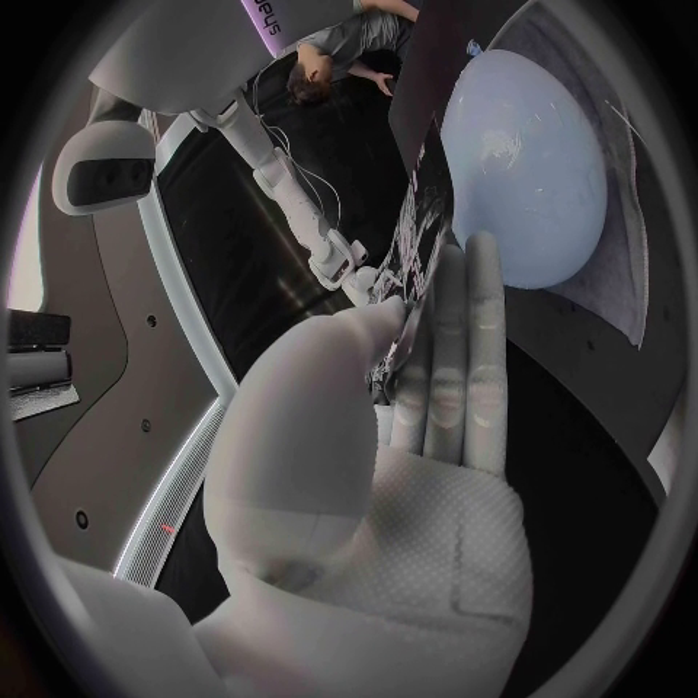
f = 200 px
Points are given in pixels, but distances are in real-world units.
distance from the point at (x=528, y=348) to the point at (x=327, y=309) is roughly 49 in
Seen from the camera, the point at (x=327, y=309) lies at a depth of 55 in.
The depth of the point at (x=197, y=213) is 41 in.
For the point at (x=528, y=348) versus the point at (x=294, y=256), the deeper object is the point at (x=294, y=256).
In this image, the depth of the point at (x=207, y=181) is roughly 39 in.
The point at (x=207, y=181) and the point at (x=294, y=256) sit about 32 in from each other.
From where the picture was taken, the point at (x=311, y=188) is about 44 in away.
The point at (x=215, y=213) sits 42 in from the camera.
